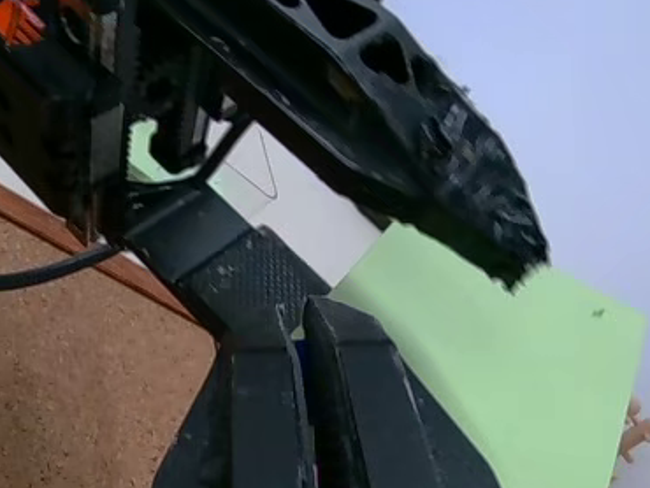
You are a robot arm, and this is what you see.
[INFO] lens-to-surface at 315,95 distance: 0.106m
[INFO] camera-to-surface at 276,369 distance: 0.076m
[INFO] depth to the surface at 375,409: 0.071m
[INFO] true distance the surface at 276,369 to the surface at 375,409: 0.012m
[INFO] sensor-to-surface at 195,480 distance: 0.065m
[INFO] the surface at 357,92 z distance from camera: 0.101m
[INFO] distance camera to the surface at 139,215: 0.169m
